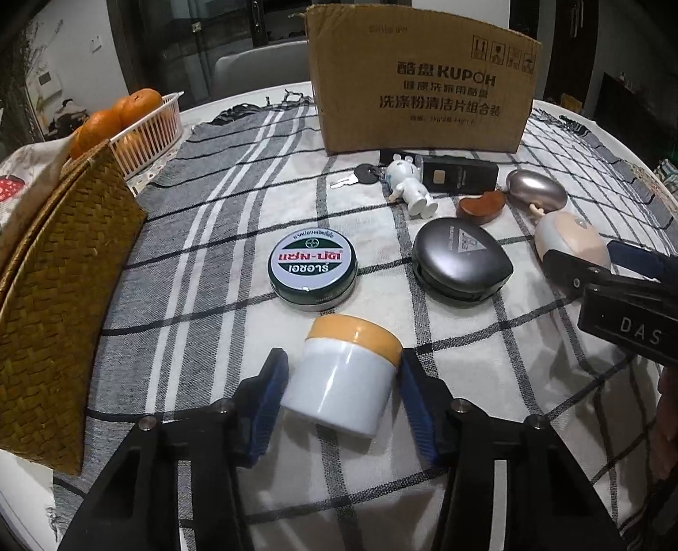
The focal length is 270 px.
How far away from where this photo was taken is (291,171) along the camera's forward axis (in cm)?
23.6

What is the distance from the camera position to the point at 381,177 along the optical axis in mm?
218

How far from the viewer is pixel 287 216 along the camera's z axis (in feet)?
0.64

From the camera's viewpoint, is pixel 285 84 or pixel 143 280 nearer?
pixel 143 280

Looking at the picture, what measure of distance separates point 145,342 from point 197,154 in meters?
0.26

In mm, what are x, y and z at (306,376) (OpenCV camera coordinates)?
(-11, 35, 90)

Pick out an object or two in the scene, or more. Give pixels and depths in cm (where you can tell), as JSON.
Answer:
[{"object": "grey case", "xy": [460, 262], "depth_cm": 12.8}, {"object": "key", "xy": [358, 177], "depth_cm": 21.7}, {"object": "woven basket", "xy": [49, 295]}, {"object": "green tin", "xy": [313, 268], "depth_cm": 14.0}, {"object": "orange lid", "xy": [355, 334], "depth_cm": 9.5}]

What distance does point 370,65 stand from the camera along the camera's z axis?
0.17 meters

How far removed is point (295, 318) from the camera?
14.3cm

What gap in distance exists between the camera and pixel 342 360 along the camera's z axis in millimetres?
90

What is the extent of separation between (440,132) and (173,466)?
11.92 inches

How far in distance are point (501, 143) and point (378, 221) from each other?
196 millimetres

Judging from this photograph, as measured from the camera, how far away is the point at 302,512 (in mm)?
82

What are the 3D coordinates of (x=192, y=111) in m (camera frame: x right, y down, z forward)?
(-0.346, -0.391, 0.490)

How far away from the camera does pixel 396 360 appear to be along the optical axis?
0.329ft

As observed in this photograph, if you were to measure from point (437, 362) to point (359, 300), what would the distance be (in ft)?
0.17

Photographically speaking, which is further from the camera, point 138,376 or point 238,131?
point 238,131

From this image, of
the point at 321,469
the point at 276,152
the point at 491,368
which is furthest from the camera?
the point at 276,152
